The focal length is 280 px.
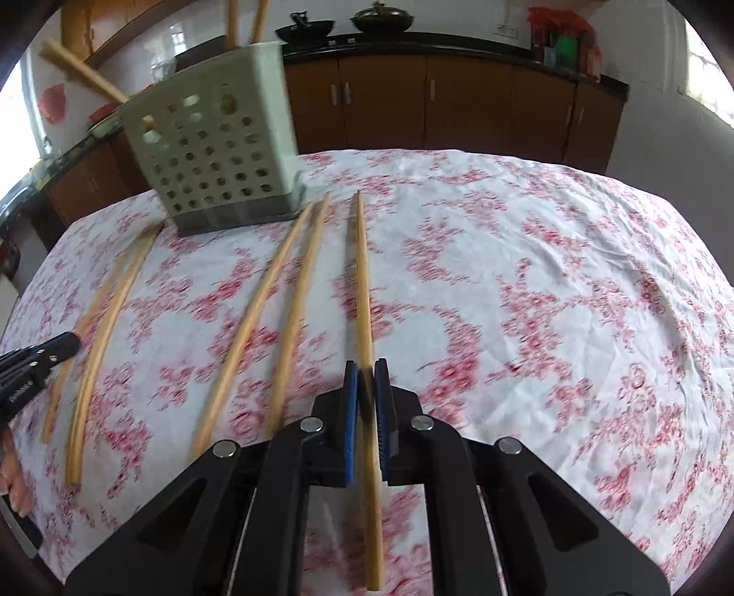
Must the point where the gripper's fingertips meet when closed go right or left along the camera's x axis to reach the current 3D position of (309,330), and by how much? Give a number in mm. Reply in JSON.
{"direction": "left", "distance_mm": 32}

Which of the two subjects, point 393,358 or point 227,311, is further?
point 227,311

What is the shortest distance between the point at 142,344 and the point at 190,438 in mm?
84

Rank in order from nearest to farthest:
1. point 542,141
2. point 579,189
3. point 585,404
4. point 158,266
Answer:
1. point 585,404
2. point 158,266
3. point 579,189
4. point 542,141

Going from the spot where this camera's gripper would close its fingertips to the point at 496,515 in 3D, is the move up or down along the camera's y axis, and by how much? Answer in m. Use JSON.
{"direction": "down", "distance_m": 0.021}

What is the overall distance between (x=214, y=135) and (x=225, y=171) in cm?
3.2

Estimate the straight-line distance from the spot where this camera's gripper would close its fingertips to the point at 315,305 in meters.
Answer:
0.05

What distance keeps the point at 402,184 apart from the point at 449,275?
0.385 ft

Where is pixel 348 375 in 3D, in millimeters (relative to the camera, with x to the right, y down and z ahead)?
(-7, 30, 108)

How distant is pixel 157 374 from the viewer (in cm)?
13.2

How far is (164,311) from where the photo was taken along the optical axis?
16.4 centimetres

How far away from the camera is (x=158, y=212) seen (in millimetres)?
265

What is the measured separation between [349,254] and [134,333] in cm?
16.9

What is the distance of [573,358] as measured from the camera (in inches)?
4.85

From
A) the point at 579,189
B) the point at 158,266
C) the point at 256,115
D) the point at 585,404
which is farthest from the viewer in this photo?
the point at 579,189

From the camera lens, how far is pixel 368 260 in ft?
0.59

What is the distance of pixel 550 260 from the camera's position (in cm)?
17.4

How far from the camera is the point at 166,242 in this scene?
0.722 feet

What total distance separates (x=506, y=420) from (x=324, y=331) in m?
0.10

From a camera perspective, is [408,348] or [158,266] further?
[158,266]

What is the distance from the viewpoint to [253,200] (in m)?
0.20

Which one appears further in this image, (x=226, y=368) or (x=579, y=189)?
(x=579, y=189)

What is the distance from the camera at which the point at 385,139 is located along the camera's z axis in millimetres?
1195

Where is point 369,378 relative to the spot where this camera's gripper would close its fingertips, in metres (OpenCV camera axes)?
(0.000, 0.000, -0.004)

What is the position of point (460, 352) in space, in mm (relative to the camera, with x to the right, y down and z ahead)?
(47, 27, 135)

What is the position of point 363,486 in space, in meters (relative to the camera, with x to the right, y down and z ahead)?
(-0.001, 0.077, 0.097)

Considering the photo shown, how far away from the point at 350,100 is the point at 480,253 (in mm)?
1223
